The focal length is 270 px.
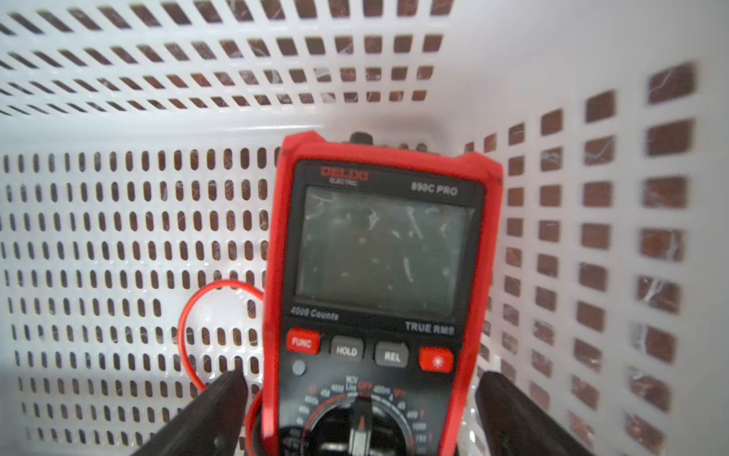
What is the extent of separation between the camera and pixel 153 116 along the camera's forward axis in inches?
5.23

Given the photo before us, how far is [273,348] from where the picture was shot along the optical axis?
9.5 centimetres

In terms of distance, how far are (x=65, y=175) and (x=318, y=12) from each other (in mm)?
171

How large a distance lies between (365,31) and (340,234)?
0.210 ft

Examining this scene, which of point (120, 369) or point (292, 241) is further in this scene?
point (120, 369)

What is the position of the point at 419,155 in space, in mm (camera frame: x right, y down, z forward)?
(19, -23, 91)

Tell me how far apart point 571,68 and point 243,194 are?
0.143 m

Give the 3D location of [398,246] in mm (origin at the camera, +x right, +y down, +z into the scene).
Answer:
(12, 6, 93)

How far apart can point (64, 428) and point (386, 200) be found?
0.795 ft

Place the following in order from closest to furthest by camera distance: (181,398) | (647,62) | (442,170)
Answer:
(647,62), (442,170), (181,398)

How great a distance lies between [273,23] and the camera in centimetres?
8.8

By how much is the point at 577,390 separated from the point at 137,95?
0.194 m

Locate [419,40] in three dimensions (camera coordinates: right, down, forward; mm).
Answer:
(19, -59, 90)

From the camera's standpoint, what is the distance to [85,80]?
0.357ft

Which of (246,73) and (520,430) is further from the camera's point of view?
(246,73)

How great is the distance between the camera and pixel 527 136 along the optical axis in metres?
0.089

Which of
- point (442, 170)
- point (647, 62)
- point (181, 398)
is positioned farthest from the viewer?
point (181, 398)

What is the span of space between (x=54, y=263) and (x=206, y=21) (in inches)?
6.57

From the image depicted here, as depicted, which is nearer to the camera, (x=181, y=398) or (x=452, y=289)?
(x=452, y=289)

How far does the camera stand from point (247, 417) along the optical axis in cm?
10.3

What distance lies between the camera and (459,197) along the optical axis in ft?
0.299

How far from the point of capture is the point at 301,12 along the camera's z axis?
84 mm

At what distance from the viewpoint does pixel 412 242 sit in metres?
0.093
